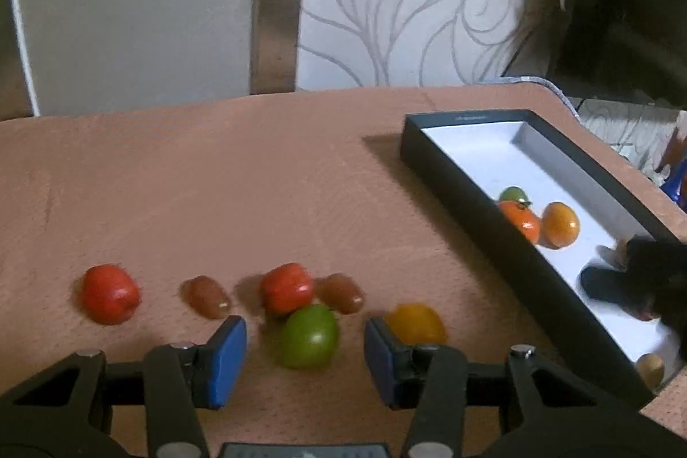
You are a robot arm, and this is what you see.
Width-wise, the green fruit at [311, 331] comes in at 2.9 cm.
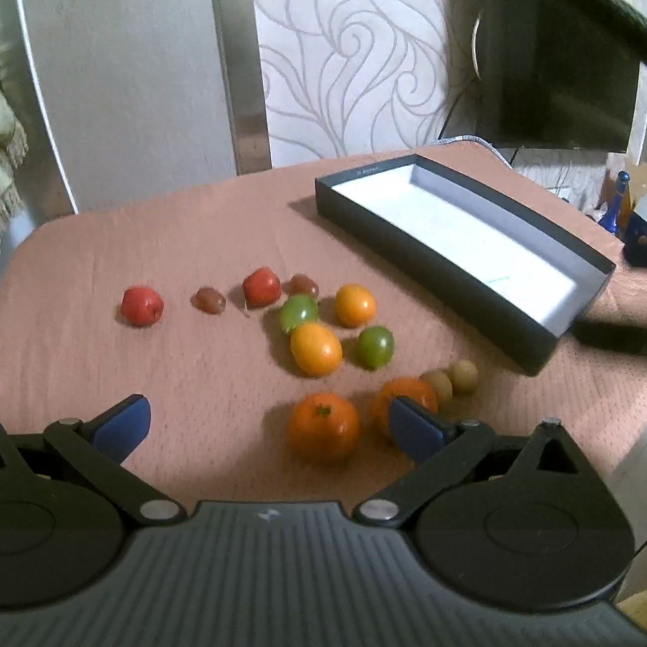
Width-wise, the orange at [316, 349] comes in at 3.1 cm.
